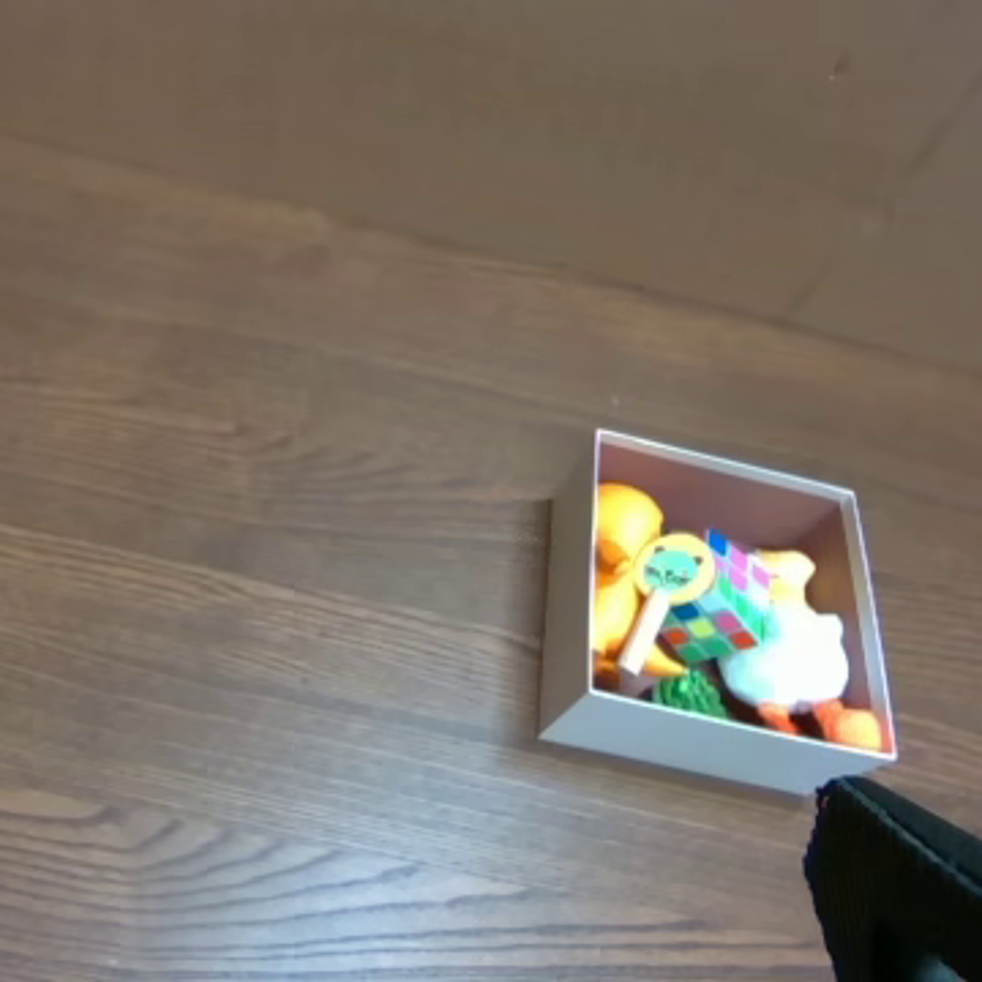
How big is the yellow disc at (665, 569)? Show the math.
Real span ≈ 4.7 cm
Edge pixels: (637, 574), (713, 562)
Span in the image = √((713 − 637)² + (574 − 562)²) = 77 px
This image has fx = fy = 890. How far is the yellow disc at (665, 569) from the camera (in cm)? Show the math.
Distance from the camera = focal length × real span / span in the image = 890 × 4.7 / 77 = 54.3 cm
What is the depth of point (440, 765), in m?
0.56
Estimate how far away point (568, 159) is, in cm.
71.8
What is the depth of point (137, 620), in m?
0.57
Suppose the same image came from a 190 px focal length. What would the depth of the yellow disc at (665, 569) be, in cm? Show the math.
Distance from the camera = focal length × real span / span in the image = 190 × 4.7 / 77 = 11.6 cm
